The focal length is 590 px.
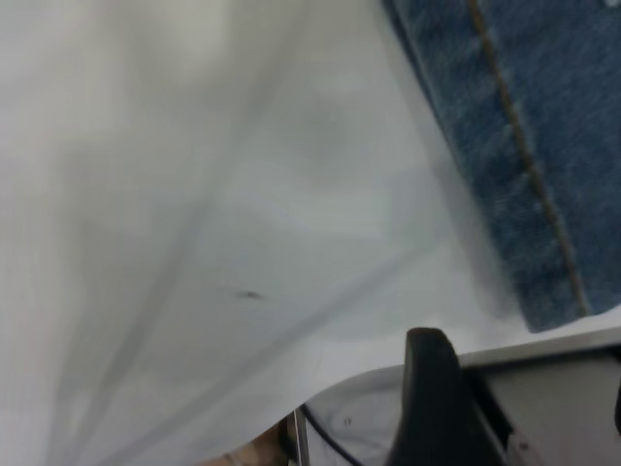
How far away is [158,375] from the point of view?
197mm

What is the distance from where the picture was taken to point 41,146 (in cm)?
15.5

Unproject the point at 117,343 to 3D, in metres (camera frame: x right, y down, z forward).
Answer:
(-0.063, 0.033, 0.189)

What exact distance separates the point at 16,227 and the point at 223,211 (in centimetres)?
5.6

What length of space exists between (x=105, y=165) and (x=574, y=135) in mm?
136

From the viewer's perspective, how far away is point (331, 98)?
16.2cm

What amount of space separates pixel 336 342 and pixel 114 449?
8.5cm

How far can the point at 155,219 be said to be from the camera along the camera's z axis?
0.561 ft

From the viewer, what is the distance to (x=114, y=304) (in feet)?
0.595

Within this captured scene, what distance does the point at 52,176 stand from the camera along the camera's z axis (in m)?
0.159

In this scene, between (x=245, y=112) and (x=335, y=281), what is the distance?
0.205 feet

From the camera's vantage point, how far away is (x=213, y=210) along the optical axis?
6.80 inches

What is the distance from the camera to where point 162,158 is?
162 millimetres

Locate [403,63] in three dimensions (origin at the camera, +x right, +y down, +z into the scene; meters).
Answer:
(0.024, -0.048, 0.164)

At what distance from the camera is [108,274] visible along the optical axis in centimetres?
17.6

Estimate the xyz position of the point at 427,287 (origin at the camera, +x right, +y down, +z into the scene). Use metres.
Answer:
(0.037, 0.016, 0.200)
